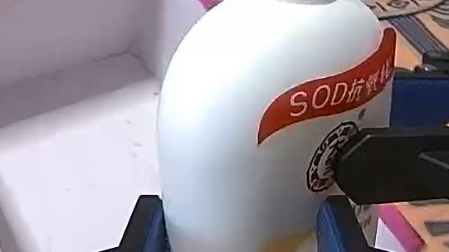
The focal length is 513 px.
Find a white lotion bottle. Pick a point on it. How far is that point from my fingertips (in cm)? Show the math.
Where the fingertips would meet: pixel (243, 213), depth ≈ 13.1 cm
White lotion bottle: pixel (275, 159), depth ≈ 9.9 cm
Ahead = object depth - fingertip depth = 9.9 - 13.1 = -3.2 cm
Right of the fingertips ≈ 0.6 cm
Down from the fingertips ≈ -1.9 cm
Straight-line distance = √(ahead² + right² + down²) = √((-3.2)² + 0.6² + (-1.9)²) = 3.8 cm
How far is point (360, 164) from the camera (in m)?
0.112
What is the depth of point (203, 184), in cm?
10.0
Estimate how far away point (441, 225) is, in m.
0.375
